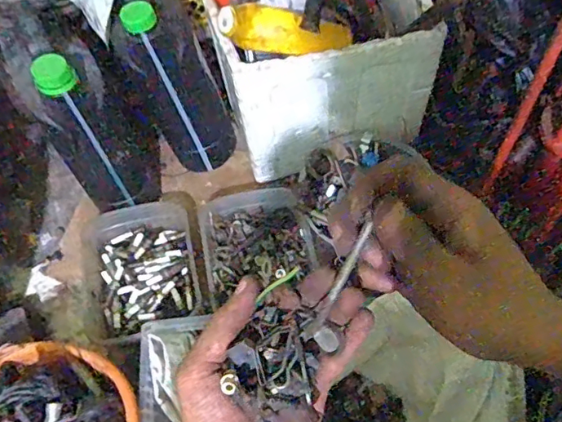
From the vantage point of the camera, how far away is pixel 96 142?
789 millimetres

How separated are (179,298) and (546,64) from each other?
0.638 metres

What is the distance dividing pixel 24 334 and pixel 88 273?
129 mm

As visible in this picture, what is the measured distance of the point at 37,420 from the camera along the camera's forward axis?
0.568m

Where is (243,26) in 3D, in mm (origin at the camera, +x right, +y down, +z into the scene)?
(-45, -243, 749)

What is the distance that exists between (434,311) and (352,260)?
611 millimetres

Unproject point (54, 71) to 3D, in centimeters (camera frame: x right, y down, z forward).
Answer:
(-27.5, -16.5, 70.5)

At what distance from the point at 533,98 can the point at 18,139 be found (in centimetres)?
85.0

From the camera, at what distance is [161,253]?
0.880 metres

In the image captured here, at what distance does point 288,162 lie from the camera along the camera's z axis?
93.3 cm

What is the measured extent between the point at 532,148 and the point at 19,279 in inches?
34.00

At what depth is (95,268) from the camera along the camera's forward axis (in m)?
0.868

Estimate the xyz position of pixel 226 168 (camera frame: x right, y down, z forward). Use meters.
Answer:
(-0.095, -0.072, 0.992)

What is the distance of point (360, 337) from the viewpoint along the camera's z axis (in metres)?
0.264

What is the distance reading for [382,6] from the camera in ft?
2.875

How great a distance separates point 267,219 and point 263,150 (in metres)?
0.118

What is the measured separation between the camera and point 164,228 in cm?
92.0

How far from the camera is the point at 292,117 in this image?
860 millimetres

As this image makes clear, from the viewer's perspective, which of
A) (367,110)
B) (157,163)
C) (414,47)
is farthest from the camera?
(157,163)

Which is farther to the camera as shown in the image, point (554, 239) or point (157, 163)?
point (157, 163)

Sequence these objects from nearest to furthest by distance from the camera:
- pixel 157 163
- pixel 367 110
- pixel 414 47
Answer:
pixel 414 47 < pixel 367 110 < pixel 157 163

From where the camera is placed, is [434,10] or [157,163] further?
[157,163]
